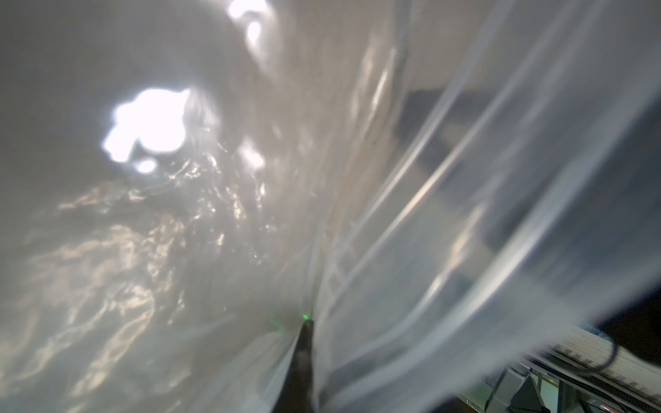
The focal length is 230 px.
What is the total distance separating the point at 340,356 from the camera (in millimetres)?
139

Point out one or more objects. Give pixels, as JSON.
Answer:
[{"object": "bag", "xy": [179, 232]}]

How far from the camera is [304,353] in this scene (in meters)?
0.07

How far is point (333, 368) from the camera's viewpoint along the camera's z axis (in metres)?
0.07

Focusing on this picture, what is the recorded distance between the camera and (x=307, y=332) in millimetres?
84

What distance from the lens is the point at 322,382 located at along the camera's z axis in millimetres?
65
